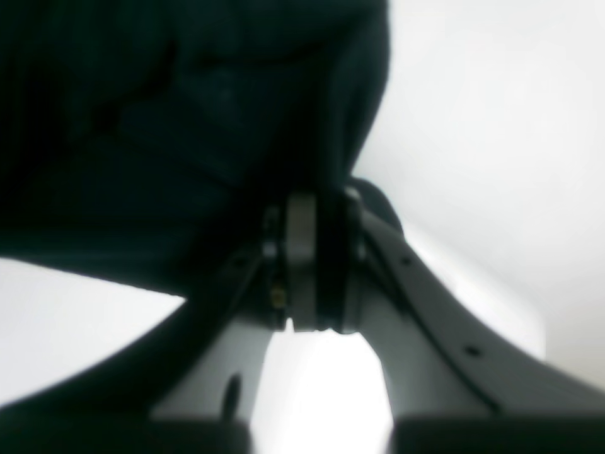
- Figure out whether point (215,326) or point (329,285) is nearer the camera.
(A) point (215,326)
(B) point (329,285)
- A
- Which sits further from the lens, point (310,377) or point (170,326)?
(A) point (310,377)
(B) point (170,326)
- A
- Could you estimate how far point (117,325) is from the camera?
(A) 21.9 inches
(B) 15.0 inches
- B
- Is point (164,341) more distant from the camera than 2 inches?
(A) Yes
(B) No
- A
